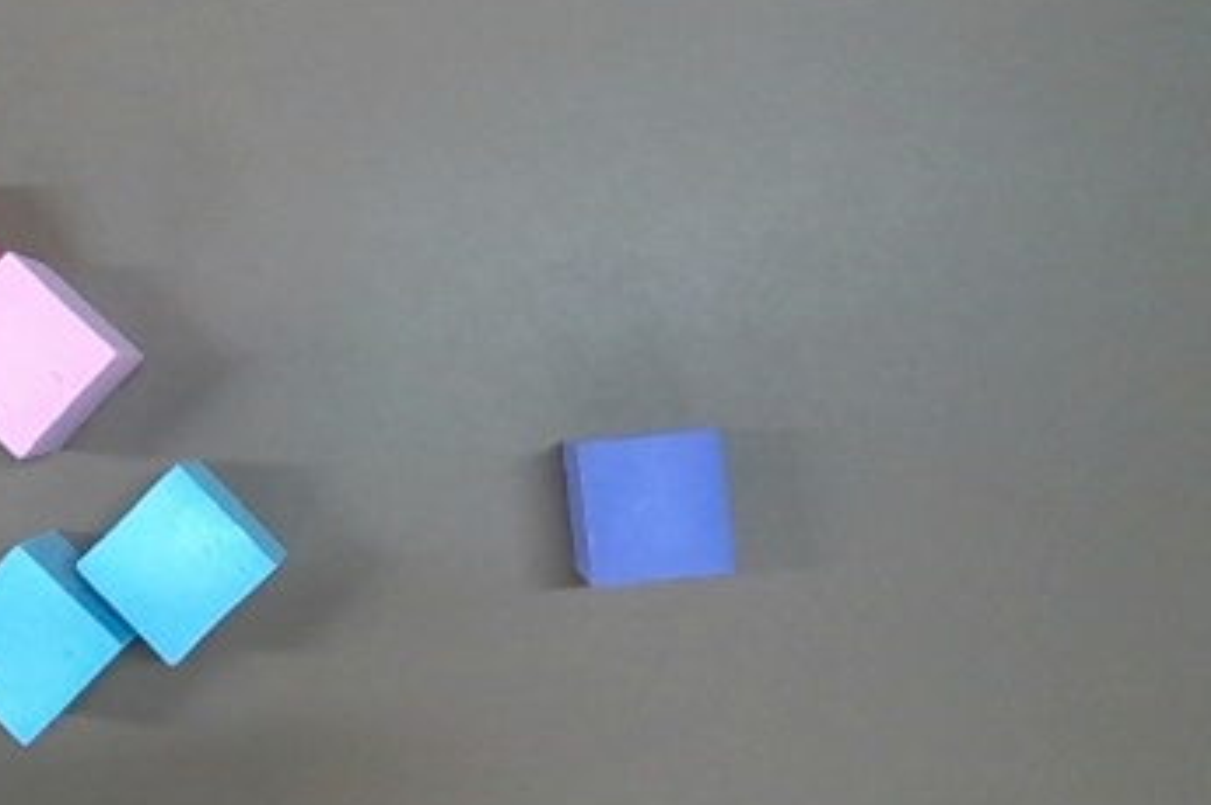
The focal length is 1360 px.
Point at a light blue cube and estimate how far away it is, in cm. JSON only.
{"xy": [29, 638], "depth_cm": 55.8}
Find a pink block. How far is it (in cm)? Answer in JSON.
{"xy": [22, 355], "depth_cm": 55.5}
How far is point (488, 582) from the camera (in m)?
0.616
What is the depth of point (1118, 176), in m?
0.609
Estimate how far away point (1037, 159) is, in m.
0.609
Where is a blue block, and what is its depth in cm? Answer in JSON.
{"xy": [183, 551], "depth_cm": 55.7}
